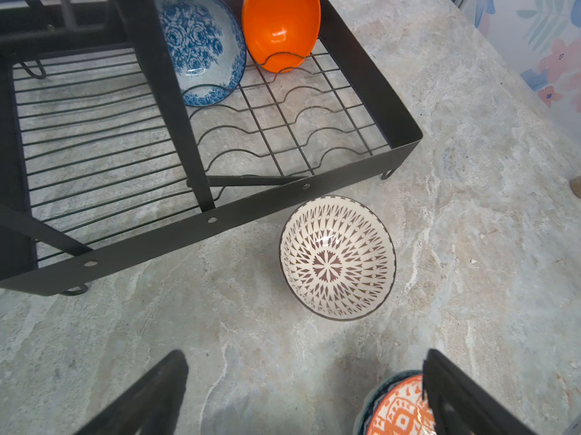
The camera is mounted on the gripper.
Now find how far the point at column 42, row 90 is from the point at column 283, row 27.
Options: 12.4 inches | 6.4 inches
Answer: 12.4 inches
Now find how far the point at column 239, row 389 is from the point at column 18, row 108.
Options: 7.2 inches | 3.4 inches | 15.2 inches
Answer: 15.2 inches
Now find how far the point at column 397, row 102 is from the point at column 508, row 160.
Options: 5.1 inches | 2.6 inches | 9.9 inches
Answer: 9.9 inches
What's the distance to the point at column 239, row 389 from the camera position?
Options: 17.9 inches | 8.9 inches | 4.4 inches | 35.9 inches
Answer: 8.9 inches
Quick one: depth of the point at column 107, row 381?
Options: 8.6 inches | 3.5 inches | 13.5 inches | 5.5 inches
Answer: 8.6 inches
